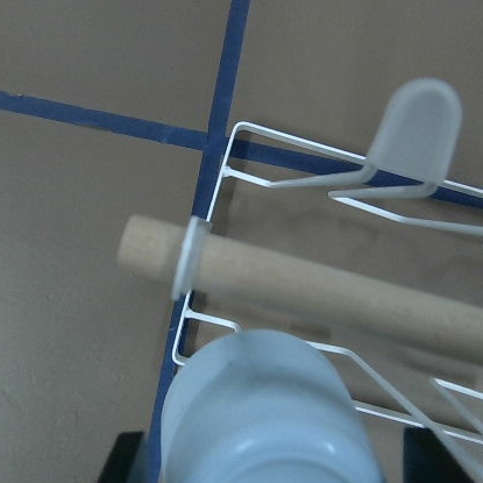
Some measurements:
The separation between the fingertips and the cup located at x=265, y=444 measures 0.8 inches.
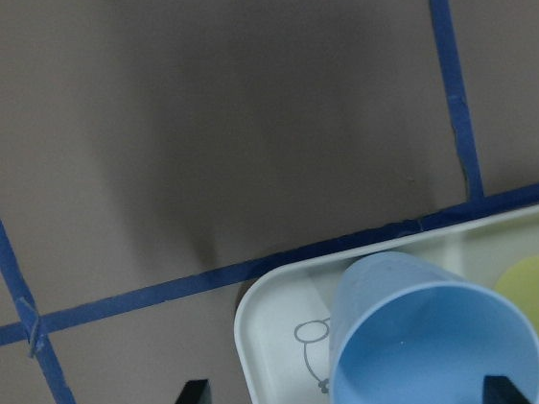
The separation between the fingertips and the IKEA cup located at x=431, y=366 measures 2.5 inches.
